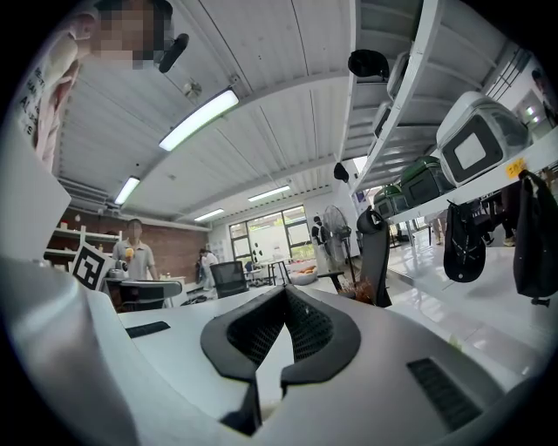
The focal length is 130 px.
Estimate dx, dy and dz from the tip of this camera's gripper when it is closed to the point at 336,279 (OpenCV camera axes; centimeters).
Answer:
(46.9, 46.2, 96.7)

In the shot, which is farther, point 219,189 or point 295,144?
point 219,189

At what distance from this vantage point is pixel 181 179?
8.044 feet

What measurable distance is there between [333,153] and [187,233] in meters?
5.61

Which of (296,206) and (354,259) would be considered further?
(296,206)

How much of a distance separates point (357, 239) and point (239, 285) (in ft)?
11.75

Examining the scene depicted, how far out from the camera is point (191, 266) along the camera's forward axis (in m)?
4.13

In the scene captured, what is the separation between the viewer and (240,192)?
3.37 m

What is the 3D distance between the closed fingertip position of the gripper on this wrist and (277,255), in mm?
4286

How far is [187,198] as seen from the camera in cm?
325.1

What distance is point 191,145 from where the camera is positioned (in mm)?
1773

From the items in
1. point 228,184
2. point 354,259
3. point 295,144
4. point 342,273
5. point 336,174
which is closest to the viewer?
point 342,273

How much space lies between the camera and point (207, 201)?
3.58 meters

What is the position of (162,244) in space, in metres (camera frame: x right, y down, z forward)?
(-4.074, 0.767, 3.446)

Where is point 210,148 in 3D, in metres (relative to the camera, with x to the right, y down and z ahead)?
(-1.302, -1.292, 1.972)

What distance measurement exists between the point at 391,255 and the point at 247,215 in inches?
170.02

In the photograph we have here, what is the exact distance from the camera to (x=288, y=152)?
2.58m

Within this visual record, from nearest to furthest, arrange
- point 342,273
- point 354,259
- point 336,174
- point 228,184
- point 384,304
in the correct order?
point 384,304 < point 342,273 < point 336,174 < point 228,184 < point 354,259

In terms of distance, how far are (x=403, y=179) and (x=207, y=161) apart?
2920 millimetres

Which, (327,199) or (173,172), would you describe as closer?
(173,172)

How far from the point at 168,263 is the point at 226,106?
4761 mm

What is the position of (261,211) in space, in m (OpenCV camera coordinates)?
(-0.821, -0.366, 4.616)

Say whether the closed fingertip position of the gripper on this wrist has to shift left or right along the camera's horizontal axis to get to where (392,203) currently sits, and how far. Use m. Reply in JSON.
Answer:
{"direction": "right", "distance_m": 0.778}

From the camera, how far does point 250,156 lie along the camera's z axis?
2.46 m

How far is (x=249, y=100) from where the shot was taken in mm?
1242

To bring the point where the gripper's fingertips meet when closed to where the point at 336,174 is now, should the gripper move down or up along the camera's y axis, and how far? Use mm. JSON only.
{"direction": "up", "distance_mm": 591}

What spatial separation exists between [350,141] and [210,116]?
152.8 centimetres
